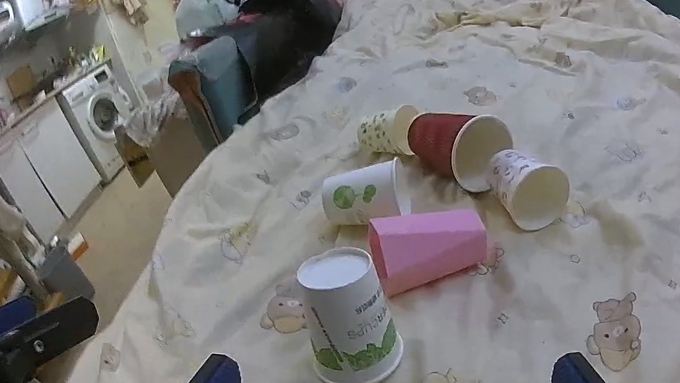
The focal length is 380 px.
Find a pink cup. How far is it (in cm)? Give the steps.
Position in the image: (416, 248)
Opposite edges: (418, 214), (439, 277)
Size in pixels = sqrt((439 - 418)**2 + (277 - 214)**2) = 66 px
Real size ~ 5.7 cm
Distance = focal length * real size / size in pixels = 380 * 5.7 / 66 = 32.8 cm
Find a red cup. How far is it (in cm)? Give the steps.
Position in the image: (433, 134)
Opposite edges: (427, 167), (444, 113)
Size in pixels = sqrt((444 - 427)**2 + (167 - 113)**2) = 57 px
Real size ~ 6.7 cm
Distance = focal length * real size / size in pixels = 380 * 6.7 / 57 = 44.7 cm
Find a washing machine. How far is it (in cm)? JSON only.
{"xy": [96, 106], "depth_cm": 204.4}
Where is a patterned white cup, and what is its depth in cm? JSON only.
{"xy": [533, 190], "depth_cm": 33.9}
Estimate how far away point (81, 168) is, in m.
1.96
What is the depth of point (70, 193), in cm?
186.1
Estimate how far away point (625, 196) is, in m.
0.35
